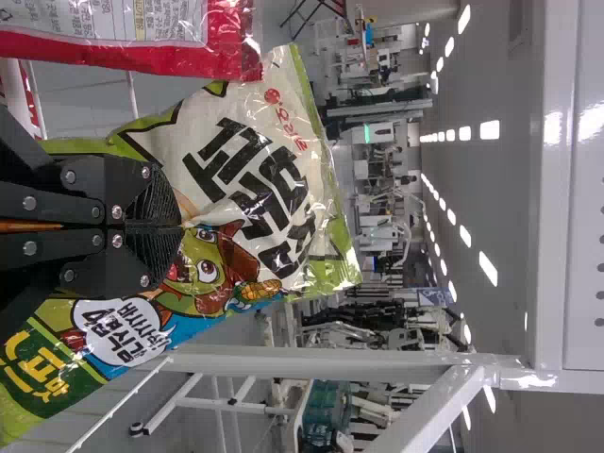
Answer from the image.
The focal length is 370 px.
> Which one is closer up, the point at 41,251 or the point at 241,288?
the point at 41,251
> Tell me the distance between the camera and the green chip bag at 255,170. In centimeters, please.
21.8 cm
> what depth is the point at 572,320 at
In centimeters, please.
20.7 cm
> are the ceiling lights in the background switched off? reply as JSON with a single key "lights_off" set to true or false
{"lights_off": false}
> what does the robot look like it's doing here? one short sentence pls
The gripper is holding a snack bag.
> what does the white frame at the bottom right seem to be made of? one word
metal
